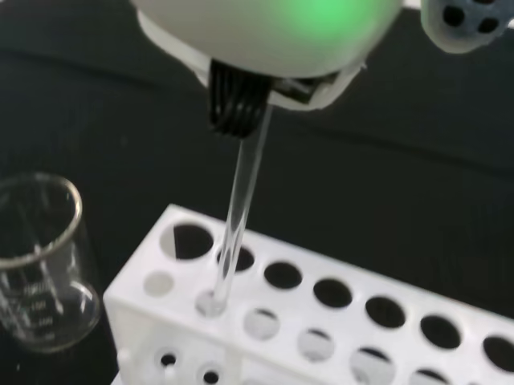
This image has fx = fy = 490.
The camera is 0.311 metres above the table.
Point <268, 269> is 0.081 metres above the table.
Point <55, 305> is 0.048 metres above the table.
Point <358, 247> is 0.000 metres above the table.
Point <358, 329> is 0.089 metres above the table.
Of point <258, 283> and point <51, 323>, point <258, 283> is higher.
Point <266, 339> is 0.082 metres above the table.
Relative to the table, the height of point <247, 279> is 0.089 metres.
